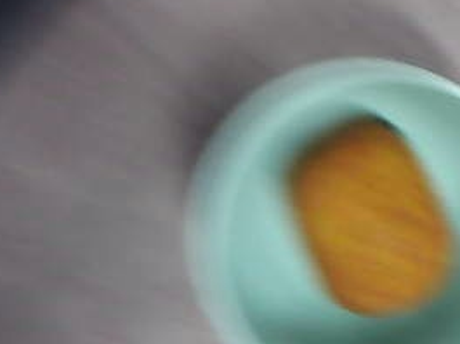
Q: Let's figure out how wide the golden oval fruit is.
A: Somewhere near 5.0 cm.
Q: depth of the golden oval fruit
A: 28.2 cm, roughly.
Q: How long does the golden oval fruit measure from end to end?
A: It comes to about 7.3 cm.
